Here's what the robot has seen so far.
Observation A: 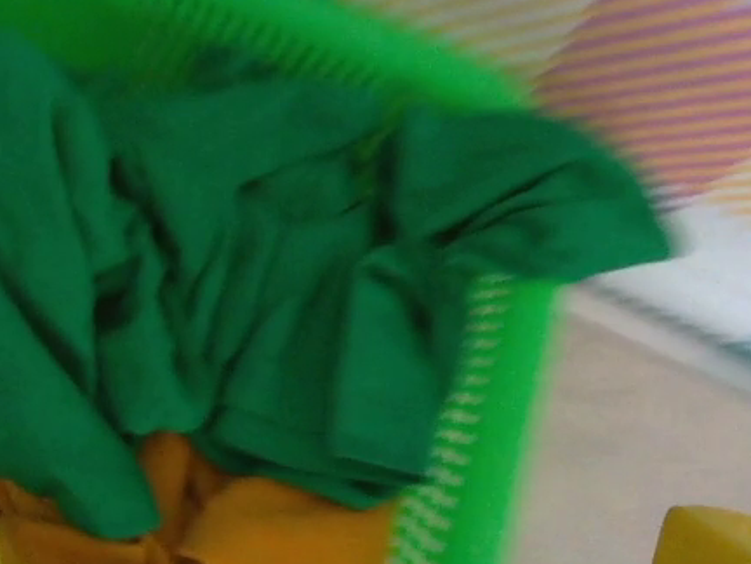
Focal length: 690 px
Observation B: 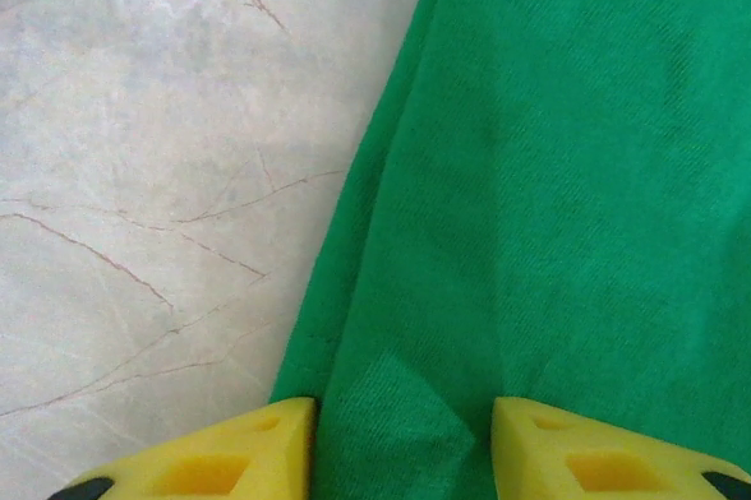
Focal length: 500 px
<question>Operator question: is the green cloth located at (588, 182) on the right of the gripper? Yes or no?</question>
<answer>Yes.</answer>
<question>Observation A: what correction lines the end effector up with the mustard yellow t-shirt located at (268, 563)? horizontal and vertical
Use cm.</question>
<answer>Left: 1.7 cm, down: 10.1 cm.</answer>
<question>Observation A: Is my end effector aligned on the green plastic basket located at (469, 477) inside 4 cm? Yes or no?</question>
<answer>No.</answer>
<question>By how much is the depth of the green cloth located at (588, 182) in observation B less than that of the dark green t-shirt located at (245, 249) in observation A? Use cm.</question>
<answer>16.0 cm.</answer>
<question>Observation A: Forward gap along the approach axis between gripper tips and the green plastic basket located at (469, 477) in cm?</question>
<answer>10.0 cm.</answer>
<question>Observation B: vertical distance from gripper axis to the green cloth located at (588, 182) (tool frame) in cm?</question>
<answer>Up: 3.9 cm.</answer>
